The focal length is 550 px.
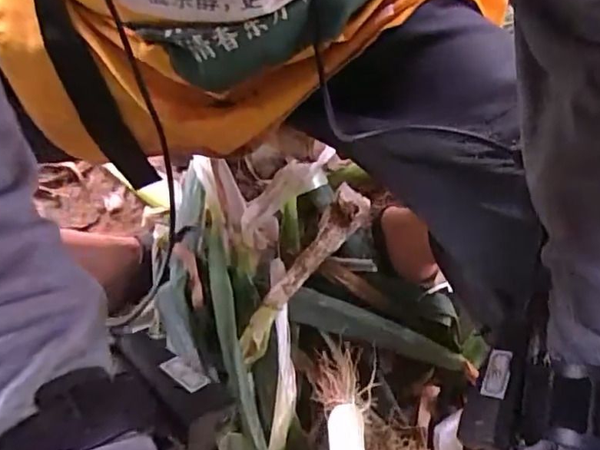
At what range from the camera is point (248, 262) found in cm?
71.7

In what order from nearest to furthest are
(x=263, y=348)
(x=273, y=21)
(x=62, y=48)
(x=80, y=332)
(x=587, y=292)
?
(x=587, y=292), (x=80, y=332), (x=273, y=21), (x=62, y=48), (x=263, y=348)

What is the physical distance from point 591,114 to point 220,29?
0.864 feet

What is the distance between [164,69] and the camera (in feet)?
1.447

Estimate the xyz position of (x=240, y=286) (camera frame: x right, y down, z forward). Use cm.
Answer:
(-7.3, 7.8, 73.2)

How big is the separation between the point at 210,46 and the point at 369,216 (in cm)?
42.2

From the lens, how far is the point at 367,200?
76.8 centimetres

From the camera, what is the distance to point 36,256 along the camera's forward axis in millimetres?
290

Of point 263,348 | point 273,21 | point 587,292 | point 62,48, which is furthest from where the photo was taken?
point 263,348

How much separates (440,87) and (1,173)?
288 millimetres

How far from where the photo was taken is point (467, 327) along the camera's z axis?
697mm

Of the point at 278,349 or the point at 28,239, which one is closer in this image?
the point at 28,239

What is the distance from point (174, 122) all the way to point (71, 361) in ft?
0.827

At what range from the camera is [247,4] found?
388mm

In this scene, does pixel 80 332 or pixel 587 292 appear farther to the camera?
pixel 80 332

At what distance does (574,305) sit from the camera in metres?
0.245

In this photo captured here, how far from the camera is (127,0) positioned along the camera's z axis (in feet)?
1.334

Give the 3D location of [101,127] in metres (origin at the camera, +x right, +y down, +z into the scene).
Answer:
(-0.175, -0.089, 0.514)

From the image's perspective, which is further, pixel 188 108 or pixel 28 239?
pixel 188 108

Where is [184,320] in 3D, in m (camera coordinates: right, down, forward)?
(-0.137, 0.115, 0.700)

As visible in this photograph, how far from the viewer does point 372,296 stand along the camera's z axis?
0.746 m

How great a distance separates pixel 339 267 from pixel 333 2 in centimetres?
41.8

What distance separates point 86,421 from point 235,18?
0.277 metres
